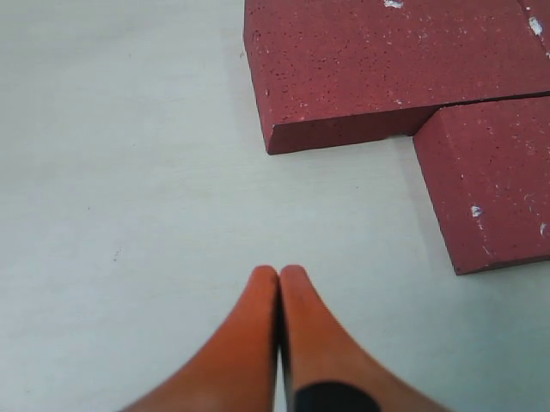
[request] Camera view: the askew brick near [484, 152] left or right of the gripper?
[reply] Right.
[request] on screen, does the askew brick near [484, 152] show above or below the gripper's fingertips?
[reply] Above.
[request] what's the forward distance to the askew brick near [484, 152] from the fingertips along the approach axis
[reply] 19.6 cm.
